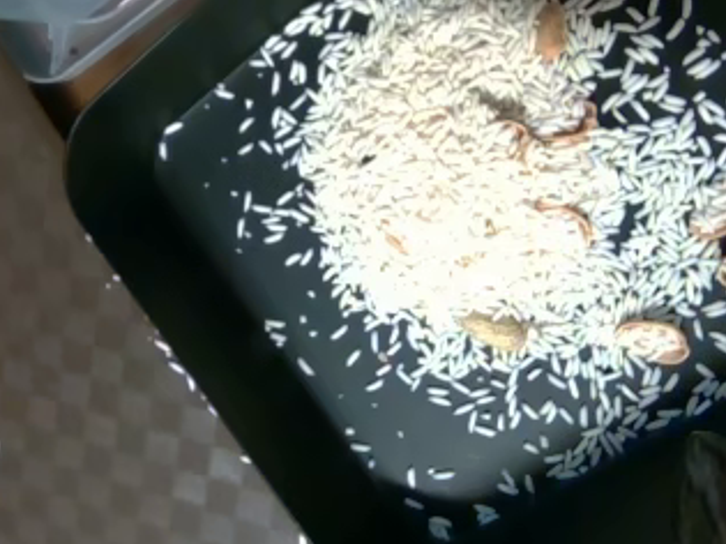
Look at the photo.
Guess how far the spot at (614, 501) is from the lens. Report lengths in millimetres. 227 millimetres
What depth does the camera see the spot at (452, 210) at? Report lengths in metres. 0.228 metres
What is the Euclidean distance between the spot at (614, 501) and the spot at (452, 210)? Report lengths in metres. 0.096 metres
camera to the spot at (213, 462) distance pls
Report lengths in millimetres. 264 millimetres
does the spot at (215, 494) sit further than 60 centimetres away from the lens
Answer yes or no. no
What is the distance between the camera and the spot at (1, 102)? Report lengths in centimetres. 25.1 centimetres
